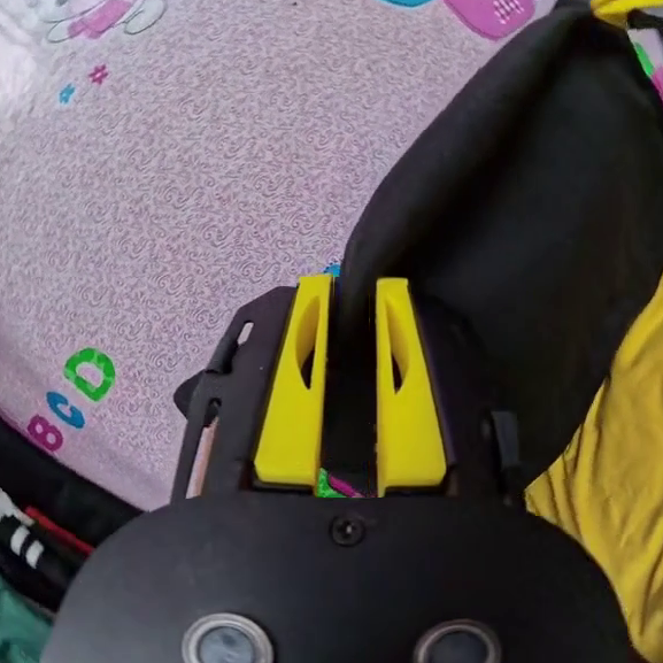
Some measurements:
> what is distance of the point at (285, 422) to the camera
It's roughly 7.5cm from the lens.
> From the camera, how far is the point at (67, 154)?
15.2cm.
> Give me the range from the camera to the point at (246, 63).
16.0cm.
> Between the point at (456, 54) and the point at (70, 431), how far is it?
Close to 45.6cm.
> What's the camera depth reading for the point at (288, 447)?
7.0cm, roughly.
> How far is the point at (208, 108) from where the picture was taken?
The camera is 16.7cm from the point at (208, 108).
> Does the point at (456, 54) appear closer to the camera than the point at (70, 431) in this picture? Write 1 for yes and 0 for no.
1
